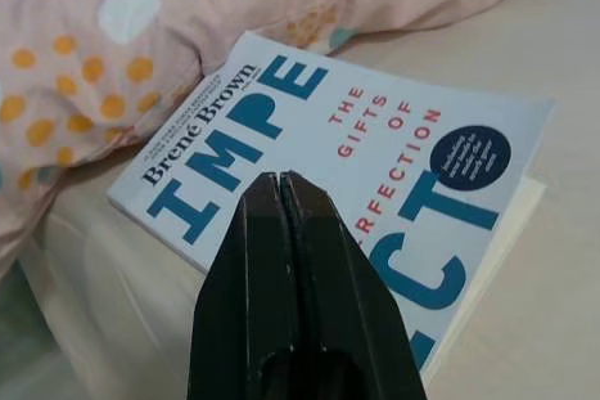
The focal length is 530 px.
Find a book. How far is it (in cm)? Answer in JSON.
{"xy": [422, 163], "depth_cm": 25.0}
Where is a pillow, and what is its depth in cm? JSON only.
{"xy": [25, 22], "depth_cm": 30.2}
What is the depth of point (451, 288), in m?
0.21
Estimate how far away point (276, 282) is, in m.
0.07
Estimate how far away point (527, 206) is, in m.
0.26
